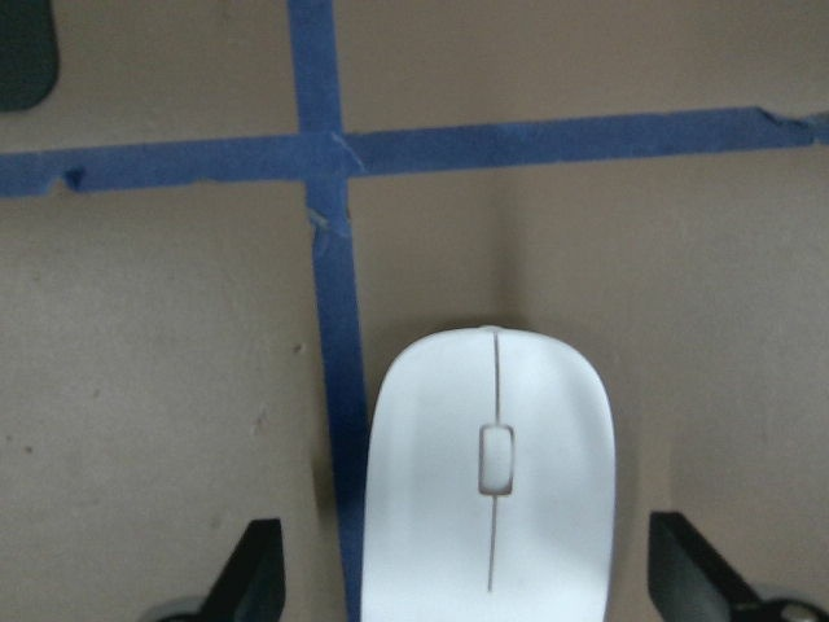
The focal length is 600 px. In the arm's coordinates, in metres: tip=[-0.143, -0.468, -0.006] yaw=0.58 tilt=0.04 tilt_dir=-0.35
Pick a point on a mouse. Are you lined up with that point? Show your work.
Mouse: at (490, 480)
Where the gripper would land: (461, 527)
Gap right in the picture ≈ 0.006 m
Gap up in the picture ≈ 0.020 m
Picture right, in the arm's axes = (cos(yaw), sin(yaw)) = (cos(0.58), sin(0.58)) = (0.836, 0.548)
Picture up, in the arm's axes = (-sin(yaw), cos(yaw)) = (-0.548, 0.836)
Move = gap right × picture right + gap up × picture up = 0.006 × (0.836, 0.548) + 0.020 × (-0.548, 0.836) = (-0.006, 0.020) m
New position = tip + move = (-0.143, -0.468) + (-0.006, 0.020) = (-0.149, -0.448) m
Distance to move = √((-0.006)² + 0.020²) = 0.021 m
Lined up (within 0.02 m)? 0.021 ≥ 0.02, so no
